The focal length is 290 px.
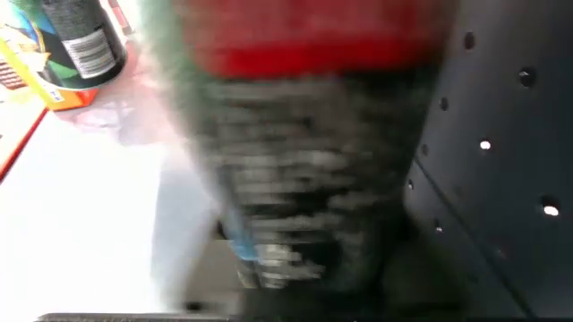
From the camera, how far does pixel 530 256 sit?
88mm

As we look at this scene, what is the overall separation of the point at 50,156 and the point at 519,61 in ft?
1.126

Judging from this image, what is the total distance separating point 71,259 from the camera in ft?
0.651

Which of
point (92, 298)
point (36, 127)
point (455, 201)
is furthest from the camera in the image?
point (36, 127)

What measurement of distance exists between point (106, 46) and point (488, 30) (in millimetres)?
229

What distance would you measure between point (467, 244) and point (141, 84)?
13.94 inches

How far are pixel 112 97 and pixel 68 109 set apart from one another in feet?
0.152

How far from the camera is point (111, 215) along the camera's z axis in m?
0.221

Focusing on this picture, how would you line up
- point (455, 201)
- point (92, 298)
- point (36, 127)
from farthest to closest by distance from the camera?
1. point (36, 127)
2. point (92, 298)
3. point (455, 201)

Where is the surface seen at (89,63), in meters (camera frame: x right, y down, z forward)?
(-0.139, -0.069, 0.205)

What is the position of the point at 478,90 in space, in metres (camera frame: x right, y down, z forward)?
(0.064, -0.023, 0.096)

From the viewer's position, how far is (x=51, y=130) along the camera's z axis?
297 mm

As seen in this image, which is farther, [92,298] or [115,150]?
[115,150]

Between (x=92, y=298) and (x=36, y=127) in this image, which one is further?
(x=36, y=127)

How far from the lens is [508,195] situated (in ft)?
0.304

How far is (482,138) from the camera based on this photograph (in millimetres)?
98

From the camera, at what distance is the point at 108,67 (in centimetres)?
21.6

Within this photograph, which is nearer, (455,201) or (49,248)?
(455,201)

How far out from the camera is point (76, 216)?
0.727ft

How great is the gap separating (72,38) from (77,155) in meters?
0.121

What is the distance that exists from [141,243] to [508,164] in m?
0.212

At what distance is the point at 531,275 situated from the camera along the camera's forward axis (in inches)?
3.52

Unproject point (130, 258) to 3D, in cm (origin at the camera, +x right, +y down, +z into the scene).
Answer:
(-10.5, 6.6, 19.6)
